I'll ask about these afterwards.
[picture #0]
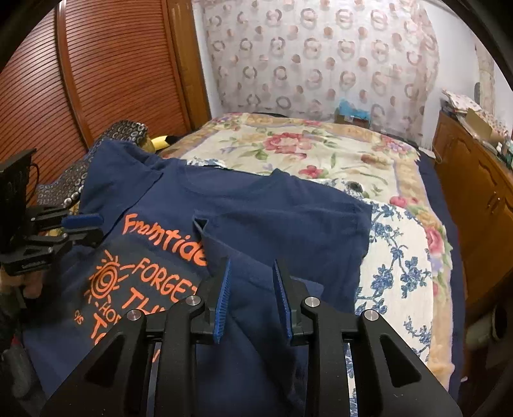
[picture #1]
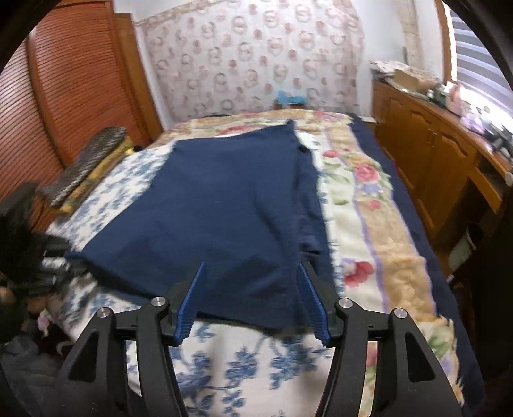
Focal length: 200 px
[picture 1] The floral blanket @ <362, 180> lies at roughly 67.0 centimetres from the camera.
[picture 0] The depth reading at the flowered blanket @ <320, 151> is 89.4 centimetres.
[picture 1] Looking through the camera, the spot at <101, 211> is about 32.8 centimetres away.
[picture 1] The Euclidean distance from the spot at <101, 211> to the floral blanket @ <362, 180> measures 82.8 centimetres.
